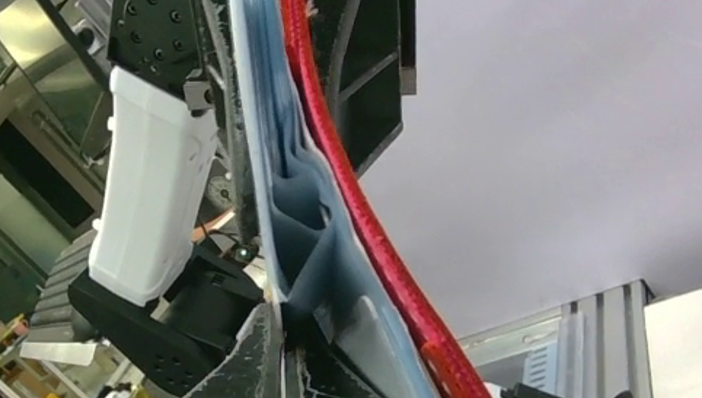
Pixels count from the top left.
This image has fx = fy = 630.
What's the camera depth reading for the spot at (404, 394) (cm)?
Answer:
Around 10.3 centimetres.
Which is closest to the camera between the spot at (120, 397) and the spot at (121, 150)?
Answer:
Pretty sure it's the spot at (121, 150).
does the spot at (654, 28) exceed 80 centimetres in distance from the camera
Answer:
no
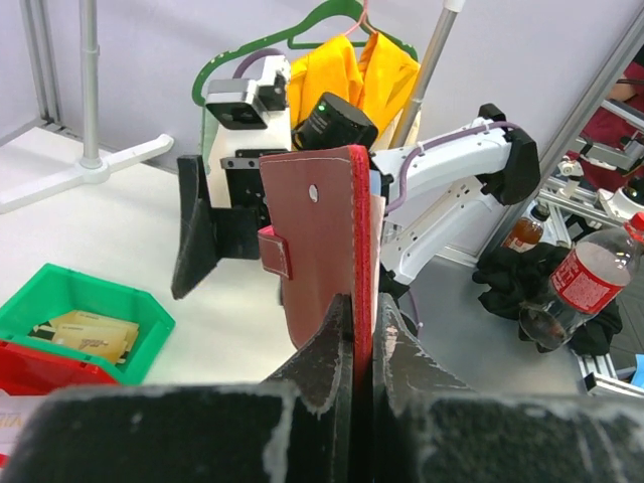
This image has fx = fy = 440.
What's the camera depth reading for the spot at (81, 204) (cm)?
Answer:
Around 82.6 centimetres.
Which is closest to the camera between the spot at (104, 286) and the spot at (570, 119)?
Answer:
Pretty sure it's the spot at (104, 286).
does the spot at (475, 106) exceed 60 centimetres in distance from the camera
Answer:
yes
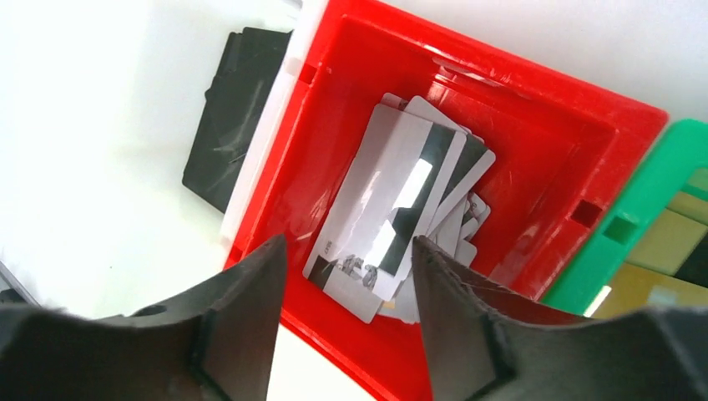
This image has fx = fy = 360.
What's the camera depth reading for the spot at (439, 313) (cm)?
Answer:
Around 10.9 centimetres.
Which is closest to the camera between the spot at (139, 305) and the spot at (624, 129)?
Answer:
Pretty sure it's the spot at (624, 129).
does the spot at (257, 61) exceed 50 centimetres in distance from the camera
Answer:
no
